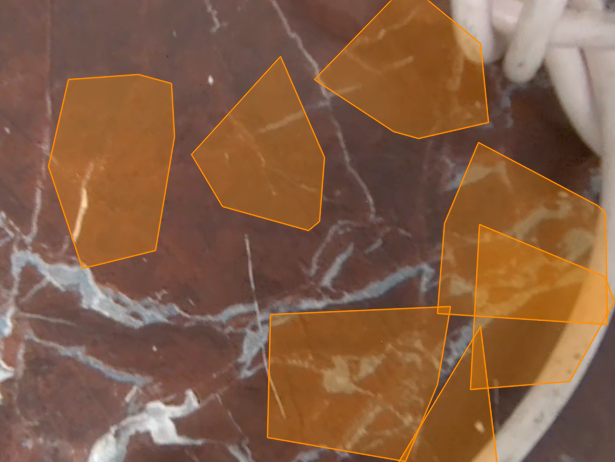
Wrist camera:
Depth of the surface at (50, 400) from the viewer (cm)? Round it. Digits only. 14
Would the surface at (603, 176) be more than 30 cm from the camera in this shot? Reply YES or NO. NO
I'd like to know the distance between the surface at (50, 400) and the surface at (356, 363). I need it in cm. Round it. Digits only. 8
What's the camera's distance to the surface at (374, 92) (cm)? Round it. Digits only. 16
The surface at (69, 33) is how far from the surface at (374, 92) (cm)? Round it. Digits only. 8
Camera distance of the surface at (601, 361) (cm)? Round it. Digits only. 15
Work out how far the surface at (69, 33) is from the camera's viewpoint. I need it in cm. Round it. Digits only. 15
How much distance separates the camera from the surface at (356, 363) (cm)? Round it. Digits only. 15
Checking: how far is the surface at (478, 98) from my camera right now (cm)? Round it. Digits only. 16
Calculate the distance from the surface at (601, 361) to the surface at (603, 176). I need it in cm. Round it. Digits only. 4
